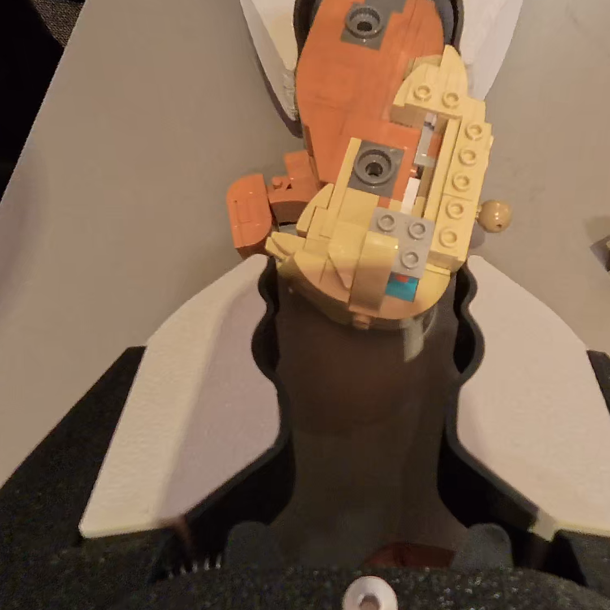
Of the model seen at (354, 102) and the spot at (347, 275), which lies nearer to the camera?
the spot at (347, 275)
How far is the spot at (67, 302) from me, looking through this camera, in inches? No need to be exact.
7 inches
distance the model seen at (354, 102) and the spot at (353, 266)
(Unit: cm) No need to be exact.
6 centimeters
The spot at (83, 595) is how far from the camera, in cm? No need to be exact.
6 centimeters
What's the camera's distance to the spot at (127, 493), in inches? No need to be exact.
3 inches
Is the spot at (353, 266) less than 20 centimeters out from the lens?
yes
